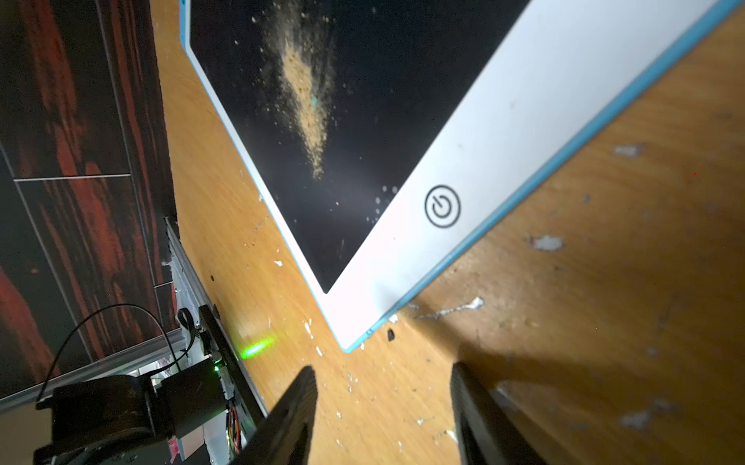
The breadth of the round button is about 1.2 cm.
A string stretched from the round button at pixel (440, 202) to the white tablet at pixel (402, 113) would measure 3.2 cm.
The z-distance from the camera to the round button is 8.6 cm.
